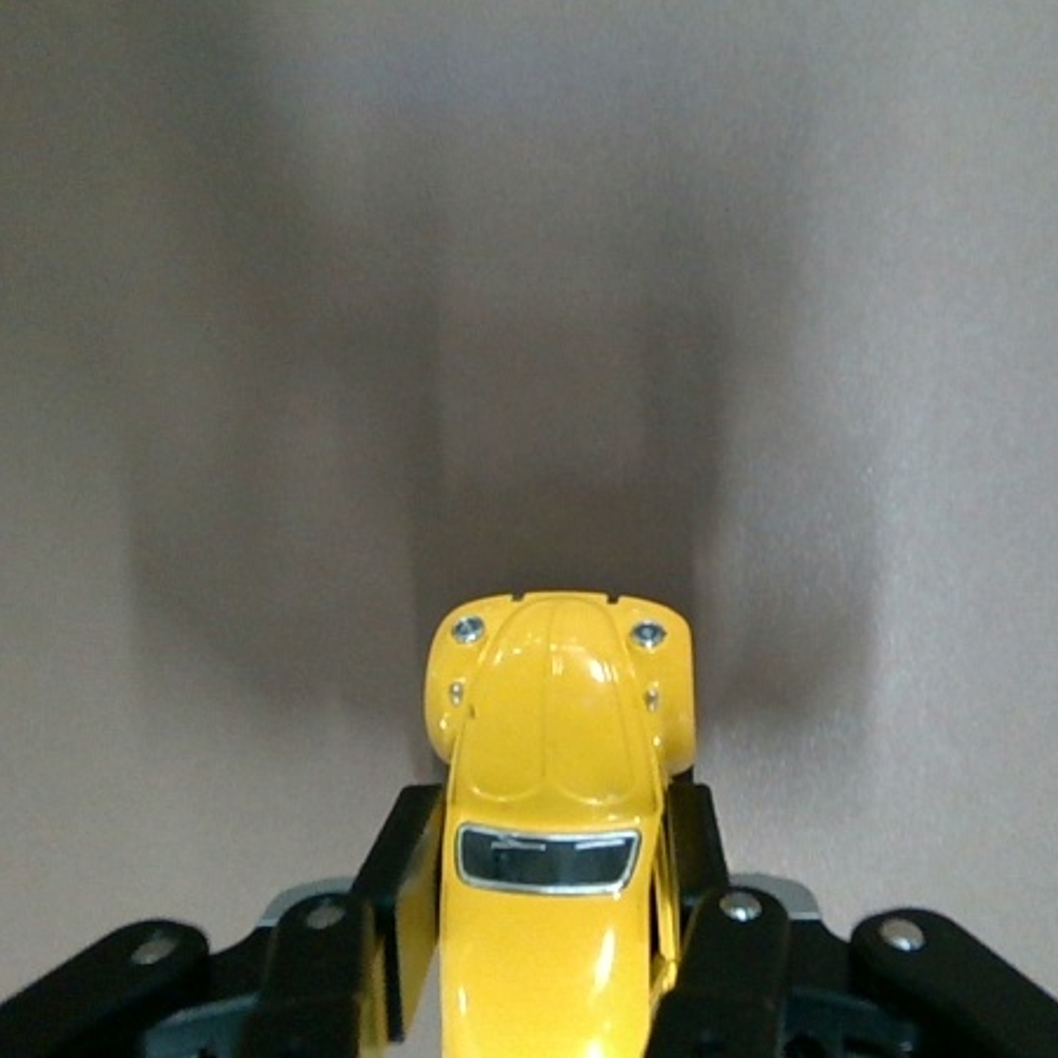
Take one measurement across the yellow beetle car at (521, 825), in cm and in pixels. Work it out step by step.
Physical size ~ 3.1 cm
Edges: (445, 825), (659, 825)
Size in pixels = 659 - 445 = 214 px
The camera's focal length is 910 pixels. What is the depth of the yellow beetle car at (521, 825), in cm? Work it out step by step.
Distance = focal length * physical size / size in pixels = 910 * 3.1 / 214 = 13.2 cm
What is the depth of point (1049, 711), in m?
0.167
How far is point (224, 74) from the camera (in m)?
0.159
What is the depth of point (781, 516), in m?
0.165
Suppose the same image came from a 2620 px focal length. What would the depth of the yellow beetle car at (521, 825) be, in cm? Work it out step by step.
Distance = focal length * physical size / size in pixels = 2620 * 3.1 / 214 = 38.0 cm
